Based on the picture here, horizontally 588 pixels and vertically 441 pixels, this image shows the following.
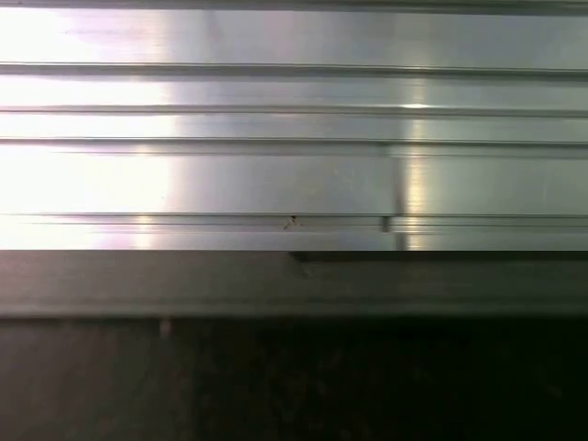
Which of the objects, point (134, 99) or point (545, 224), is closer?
point (134, 99)

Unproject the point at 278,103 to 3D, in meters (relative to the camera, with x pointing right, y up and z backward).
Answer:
(-0.008, 0.063, -0.198)

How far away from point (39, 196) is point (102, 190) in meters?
0.038

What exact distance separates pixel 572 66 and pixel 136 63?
0.235 meters

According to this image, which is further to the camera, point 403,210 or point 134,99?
point 403,210

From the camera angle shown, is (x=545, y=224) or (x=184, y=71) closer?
(x=184, y=71)

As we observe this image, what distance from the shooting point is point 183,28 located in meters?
0.196

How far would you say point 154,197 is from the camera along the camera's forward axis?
0.708ft

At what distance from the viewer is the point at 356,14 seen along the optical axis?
19.8cm

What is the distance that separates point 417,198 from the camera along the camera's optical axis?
8.68 inches

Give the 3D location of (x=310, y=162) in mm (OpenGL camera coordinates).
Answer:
(10, 34, -217)

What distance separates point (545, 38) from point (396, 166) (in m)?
0.103

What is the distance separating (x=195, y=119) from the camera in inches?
7.89

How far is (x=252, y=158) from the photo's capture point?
0.697 ft

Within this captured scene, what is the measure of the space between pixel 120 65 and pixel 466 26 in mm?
187

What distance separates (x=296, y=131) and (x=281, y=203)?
0.042 metres

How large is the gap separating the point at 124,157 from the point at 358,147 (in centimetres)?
13.4

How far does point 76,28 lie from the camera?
195 millimetres

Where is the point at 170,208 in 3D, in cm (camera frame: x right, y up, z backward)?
(-7.2, 0.7, -21.7)

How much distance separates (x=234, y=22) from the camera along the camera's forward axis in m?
0.197

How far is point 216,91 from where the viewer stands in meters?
0.196
